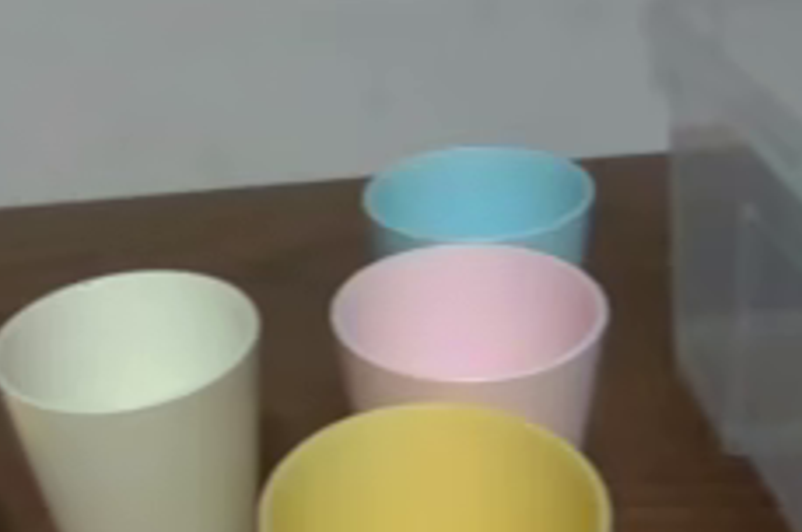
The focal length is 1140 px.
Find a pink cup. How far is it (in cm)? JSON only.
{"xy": [467, 320], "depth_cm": 35.6}
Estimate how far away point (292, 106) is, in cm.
59.4
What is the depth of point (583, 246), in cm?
37.5
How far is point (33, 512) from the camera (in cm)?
39.4
